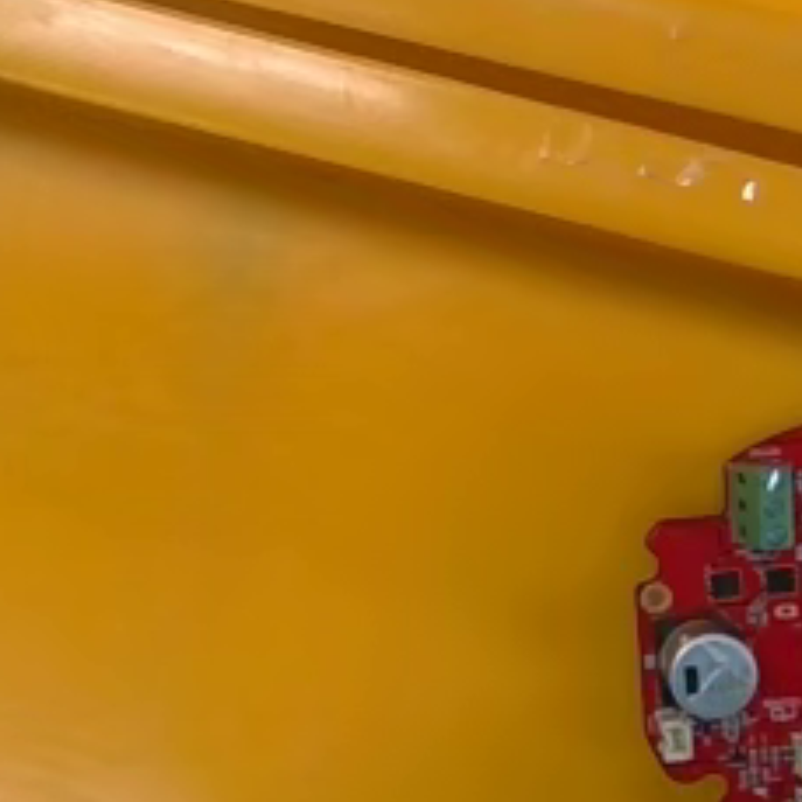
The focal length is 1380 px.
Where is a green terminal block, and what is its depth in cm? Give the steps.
Pixel: (761, 509)
Edge pixels: (761, 464), (761, 551)
Size in pixels = 551 - 464 = 87 px
Physical size ~ 1.6 cm
Depth = focal length * physical size / size in pixels = 1380 * 1.6 / 87 = 25.4 cm
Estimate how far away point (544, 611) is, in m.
0.28
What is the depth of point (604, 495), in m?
0.27
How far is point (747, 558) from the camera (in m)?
0.27
